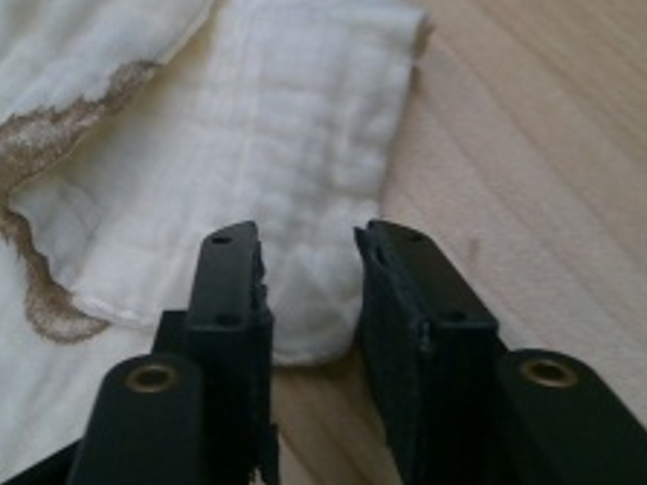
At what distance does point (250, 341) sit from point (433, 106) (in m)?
0.077

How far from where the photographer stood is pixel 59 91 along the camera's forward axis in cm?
11.7

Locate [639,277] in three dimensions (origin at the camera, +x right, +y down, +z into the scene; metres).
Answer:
(0.056, 0.006, 0.119)

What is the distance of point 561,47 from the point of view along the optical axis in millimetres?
135

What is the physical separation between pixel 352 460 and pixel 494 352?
0.046 metres

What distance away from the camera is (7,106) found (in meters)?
0.117

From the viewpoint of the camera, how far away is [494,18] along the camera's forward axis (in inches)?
5.42

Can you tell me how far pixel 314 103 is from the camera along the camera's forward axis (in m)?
0.122

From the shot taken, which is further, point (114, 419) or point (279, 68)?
point (279, 68)

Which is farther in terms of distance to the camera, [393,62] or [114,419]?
[393,62]

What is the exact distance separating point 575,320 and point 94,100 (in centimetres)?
9.7

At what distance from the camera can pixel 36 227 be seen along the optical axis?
4.60 inches

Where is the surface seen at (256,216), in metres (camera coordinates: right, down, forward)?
(-0.011, -0.004, 0.097)

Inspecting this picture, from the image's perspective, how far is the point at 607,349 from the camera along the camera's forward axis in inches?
4.50

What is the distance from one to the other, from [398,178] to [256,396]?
2.53 inches

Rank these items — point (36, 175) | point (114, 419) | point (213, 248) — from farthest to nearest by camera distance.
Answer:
1. point (36, 175)
2. point (213, 248)
3. point (114, 419)

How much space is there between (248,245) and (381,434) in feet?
0.142

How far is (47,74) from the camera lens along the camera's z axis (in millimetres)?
118

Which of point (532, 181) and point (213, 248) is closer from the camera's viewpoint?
point (213, 248)

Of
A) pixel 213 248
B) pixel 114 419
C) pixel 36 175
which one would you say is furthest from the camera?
pixel 36 175

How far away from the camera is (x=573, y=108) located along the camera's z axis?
13.0cm

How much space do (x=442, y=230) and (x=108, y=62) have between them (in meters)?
0.072

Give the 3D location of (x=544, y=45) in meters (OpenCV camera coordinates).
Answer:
(0.045, -0.041, 0.135)
